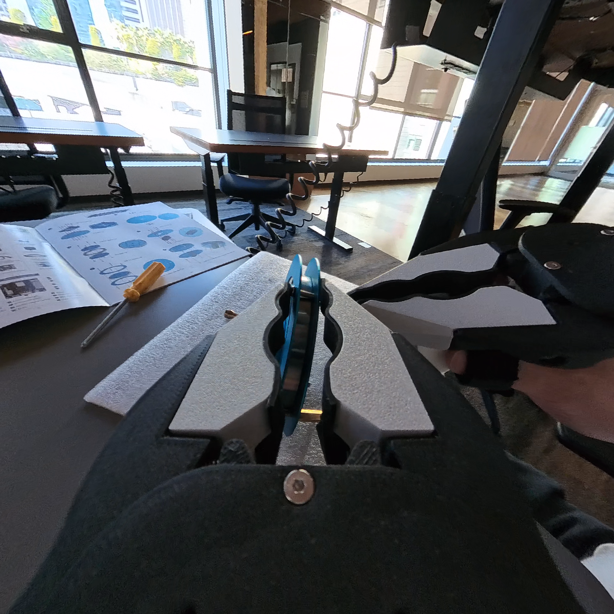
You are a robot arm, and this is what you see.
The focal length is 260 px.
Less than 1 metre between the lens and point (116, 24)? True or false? False
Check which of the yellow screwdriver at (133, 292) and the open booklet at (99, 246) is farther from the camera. The open booklet
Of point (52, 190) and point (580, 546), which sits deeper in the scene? Point (52, 190)
